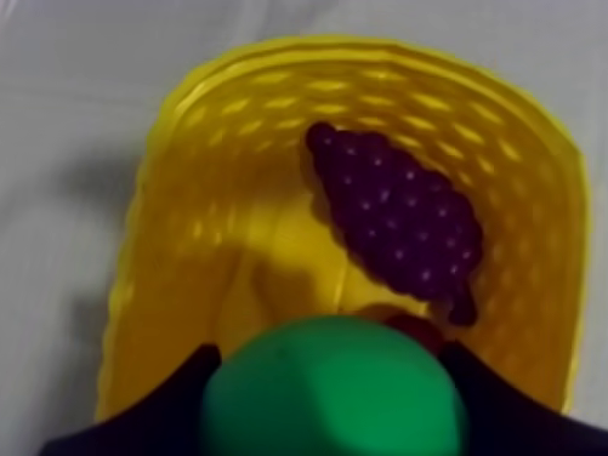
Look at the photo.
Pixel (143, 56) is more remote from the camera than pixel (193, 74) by 13.4 cm.
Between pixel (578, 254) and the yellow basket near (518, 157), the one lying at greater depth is the yellow basket near (518, 157).
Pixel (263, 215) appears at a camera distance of 28.7 cm.
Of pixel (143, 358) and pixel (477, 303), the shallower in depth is pixel (143, 358).
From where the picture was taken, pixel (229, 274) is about 27.4 cm away.
